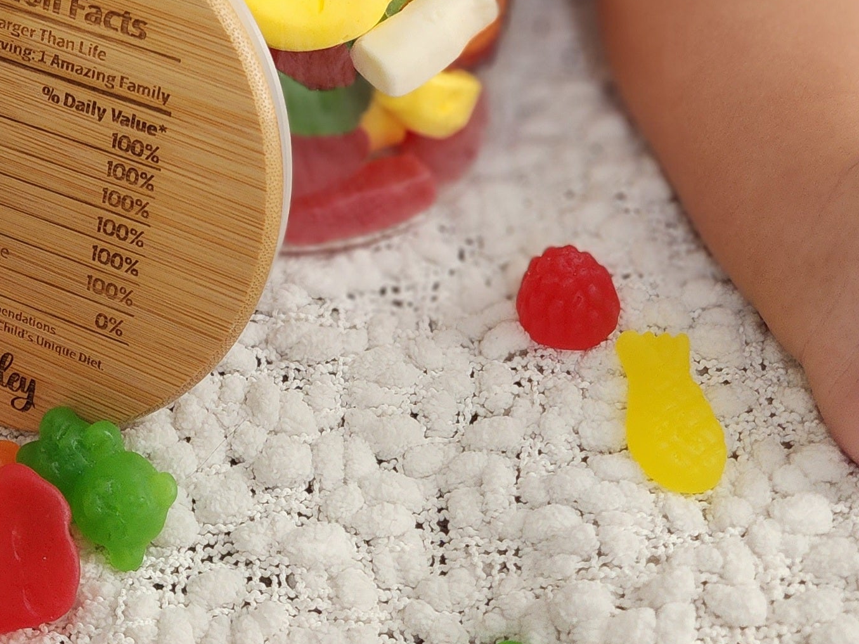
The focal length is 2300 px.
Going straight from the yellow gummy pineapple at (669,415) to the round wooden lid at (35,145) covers 124 mm.
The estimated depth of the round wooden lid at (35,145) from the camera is 407 mm.
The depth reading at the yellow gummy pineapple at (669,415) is 413 mm.
